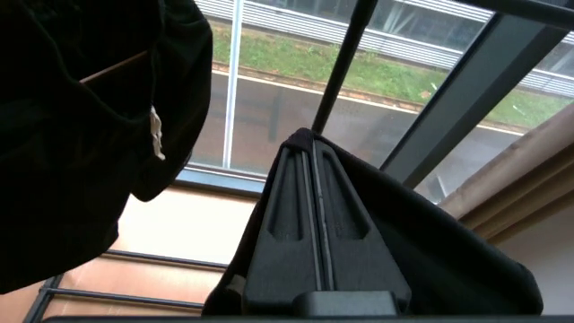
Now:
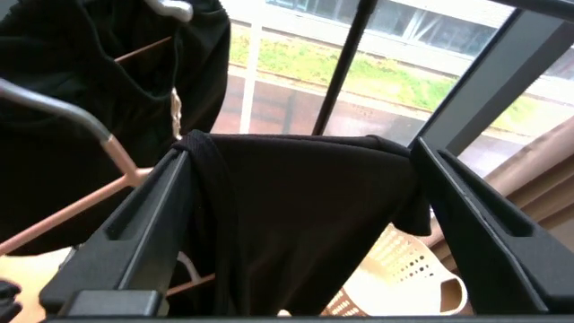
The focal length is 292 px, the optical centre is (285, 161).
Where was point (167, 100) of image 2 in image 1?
[145, 120]
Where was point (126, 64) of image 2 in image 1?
[95, 83]
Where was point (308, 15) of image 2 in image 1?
[287, 11]
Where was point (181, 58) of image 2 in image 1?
[159, 71]
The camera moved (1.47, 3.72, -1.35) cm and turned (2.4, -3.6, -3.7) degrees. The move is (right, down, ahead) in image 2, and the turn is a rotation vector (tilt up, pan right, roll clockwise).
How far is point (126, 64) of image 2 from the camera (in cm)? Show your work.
In image 1: (95, 83)
Lens distortion: small
With the camera's turn undone = (95, 83) rotated by (-2.4, 3.6, 3.7) degrees = (127, 88)
Parallax in y = 88 - 64 = 24 px
Pixels from centre = 88 - 161 = -73 px
Depth = (focal length × move down - pixels from centre × move ahead) / parallax = (292 × 3.72 - (-73) × (-1.35)) / 24 = (1086.24 - 98.55) / 24 = 987.69 / 24 = 41.2 cm
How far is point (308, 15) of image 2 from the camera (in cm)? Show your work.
In image 1: (287, 11)
Lens distortion: small
With the camera's turn undone = (287, 11) rotated by (-2.4, 3.6, 3.7) degrees = (314, 27)
Parallax in y = 27 - 15 = 12 px
Pixels from centre = 27 - 161 = -134 px
Depth = (focal length × move down - pixels from centre × move ahead) / parallax = (292 × 3.72 - (-134) × (-1.35)) / 12 = (1086.24 - 180.9) / 12 = 905.34 / 12 = 75.4 cm
